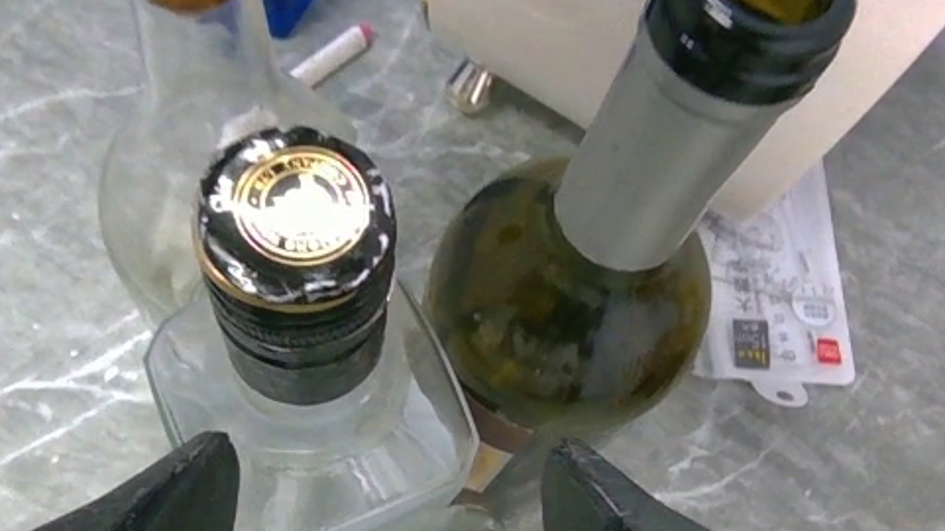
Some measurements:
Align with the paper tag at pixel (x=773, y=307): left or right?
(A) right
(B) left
A
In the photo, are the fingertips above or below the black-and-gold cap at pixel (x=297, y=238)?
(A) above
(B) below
B
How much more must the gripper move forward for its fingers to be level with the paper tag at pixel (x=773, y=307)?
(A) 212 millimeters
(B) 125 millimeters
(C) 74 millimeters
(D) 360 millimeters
A
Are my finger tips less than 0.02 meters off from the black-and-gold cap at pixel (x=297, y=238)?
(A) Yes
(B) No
B
